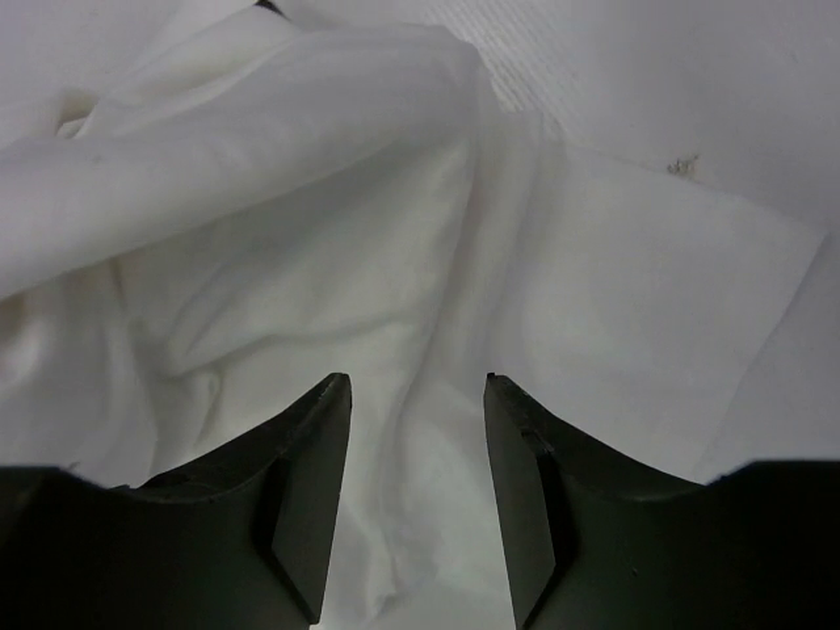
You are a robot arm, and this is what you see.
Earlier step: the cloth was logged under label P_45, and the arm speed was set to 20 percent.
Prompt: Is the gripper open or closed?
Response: The gripper is open.

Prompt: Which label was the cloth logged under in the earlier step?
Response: P_45

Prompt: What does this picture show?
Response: Two black gripper fingers are held over crumpled and folded white fabric on a pale surface.

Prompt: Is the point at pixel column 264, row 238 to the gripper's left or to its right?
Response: left

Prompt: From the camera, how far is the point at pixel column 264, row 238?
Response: 17.9 cm

